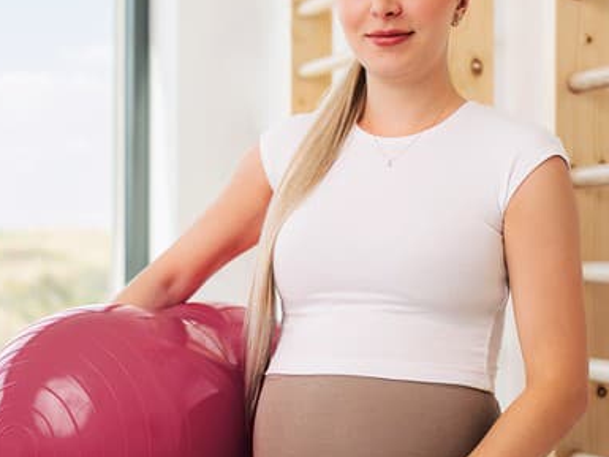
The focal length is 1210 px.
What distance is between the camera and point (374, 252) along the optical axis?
4.37ft

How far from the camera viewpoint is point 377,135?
1436 mm

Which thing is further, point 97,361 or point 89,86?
point 89,86

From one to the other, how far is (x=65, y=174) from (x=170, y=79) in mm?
387

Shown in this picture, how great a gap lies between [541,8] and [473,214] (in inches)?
34.1

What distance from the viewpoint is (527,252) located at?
4.19ft

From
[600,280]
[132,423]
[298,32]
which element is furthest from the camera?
[298,32]

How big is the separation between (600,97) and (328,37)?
42.8 inches

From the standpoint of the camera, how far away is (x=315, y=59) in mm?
2755

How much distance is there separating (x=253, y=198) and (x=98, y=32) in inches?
67.0

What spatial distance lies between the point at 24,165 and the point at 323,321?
184cm

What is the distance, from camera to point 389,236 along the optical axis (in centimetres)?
133

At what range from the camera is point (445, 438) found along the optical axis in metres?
1.29

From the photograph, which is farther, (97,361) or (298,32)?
(298,32)

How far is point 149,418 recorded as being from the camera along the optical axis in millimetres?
1361

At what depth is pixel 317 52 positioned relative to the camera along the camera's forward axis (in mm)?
2752

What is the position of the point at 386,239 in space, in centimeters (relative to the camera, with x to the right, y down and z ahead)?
(9, 1, 133)

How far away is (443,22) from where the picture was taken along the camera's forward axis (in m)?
1.38

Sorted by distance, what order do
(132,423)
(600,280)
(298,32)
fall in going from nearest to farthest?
(132,423) < (600,280) < (298,32)

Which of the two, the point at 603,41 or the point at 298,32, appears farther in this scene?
the point at 298,32

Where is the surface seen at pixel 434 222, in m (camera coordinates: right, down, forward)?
(0.14, -0.01, 1.32)

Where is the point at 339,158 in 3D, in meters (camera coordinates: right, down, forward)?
(0.04, -0.08, 1.44)

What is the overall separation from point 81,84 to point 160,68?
234mm
